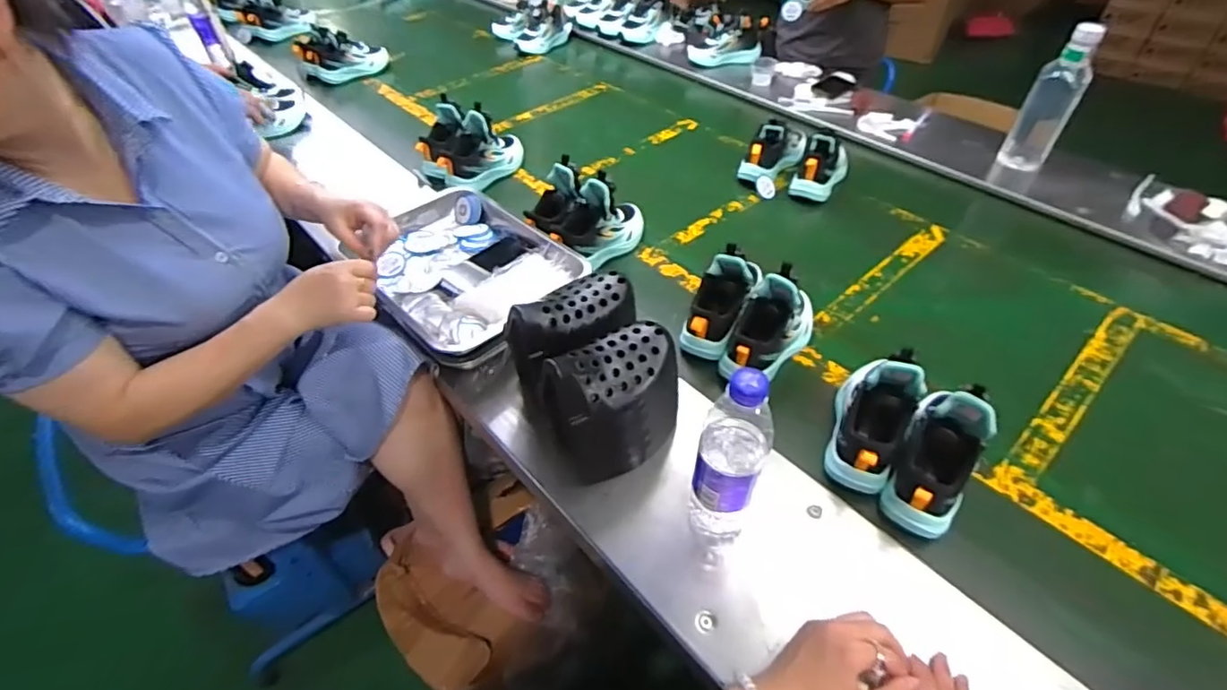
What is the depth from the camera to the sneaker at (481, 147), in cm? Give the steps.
Edges: (495, 131), (447, 187)
True size parallel to the image plane: about 14.6 cm
Size in the image = sqrt((495 - 447)^2 + (187 - 131)^2) = 74 px
Focal length: about 560 px
Depth = focal length * true size / size in the image = 560 * 14.6 / 74 = 110.5 cm
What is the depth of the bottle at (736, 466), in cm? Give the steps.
Edges: (762, 371), (702, 538)
True size parallel to the image plane: about 16.8 cm
Size in the image = sqrt((762 - 702)^2 + (538 - 371)^2) = 177 px
Depth = focal length * true size / size in the image = 560 * 16.8 / 177 = 53.2 cm
